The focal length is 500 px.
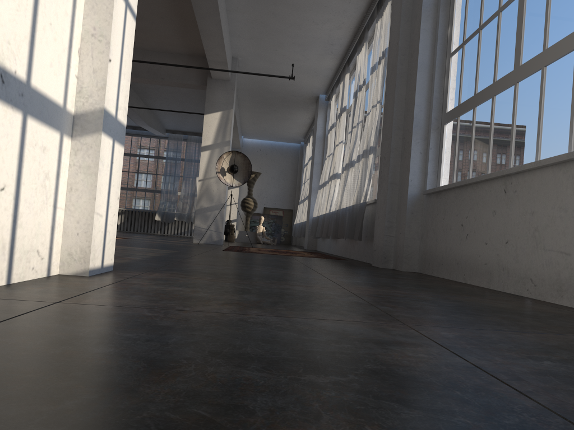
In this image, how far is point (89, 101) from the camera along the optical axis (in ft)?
7.68

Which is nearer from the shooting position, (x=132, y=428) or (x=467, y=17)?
(x=132, y=428)

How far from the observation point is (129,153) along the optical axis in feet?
61.9

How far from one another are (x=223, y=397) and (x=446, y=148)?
4704mm

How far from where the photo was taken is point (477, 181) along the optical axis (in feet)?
12.9

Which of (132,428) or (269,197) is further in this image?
(269,197)

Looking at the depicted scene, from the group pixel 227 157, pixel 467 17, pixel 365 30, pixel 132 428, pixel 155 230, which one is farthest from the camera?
pixel 155 230

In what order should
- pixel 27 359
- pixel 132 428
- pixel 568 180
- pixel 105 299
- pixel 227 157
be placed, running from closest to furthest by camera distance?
pixel 132 428, pixel 27 359, pixel 105 299, pixel 568 180, pixel 227 157

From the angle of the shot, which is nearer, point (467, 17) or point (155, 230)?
point (467, 17)

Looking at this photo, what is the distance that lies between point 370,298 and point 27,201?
1.52 metres

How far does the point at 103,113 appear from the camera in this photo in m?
2.35

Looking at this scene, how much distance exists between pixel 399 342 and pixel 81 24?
2081mm

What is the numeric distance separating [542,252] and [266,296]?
187 cm

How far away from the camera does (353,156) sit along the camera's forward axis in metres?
8.18

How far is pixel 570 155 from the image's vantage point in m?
2.78

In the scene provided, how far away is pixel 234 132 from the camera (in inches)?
621

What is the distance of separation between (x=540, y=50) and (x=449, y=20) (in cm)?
205

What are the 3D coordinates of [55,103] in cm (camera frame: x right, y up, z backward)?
(-108, 52, -212)

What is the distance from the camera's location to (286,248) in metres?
11.6

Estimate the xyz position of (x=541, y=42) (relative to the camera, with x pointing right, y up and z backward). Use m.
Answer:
(1.63, 1.28, -3.47)

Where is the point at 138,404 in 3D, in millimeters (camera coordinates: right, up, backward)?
(-242, -255, -708)

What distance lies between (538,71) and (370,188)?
362cm

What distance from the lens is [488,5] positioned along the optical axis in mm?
4374
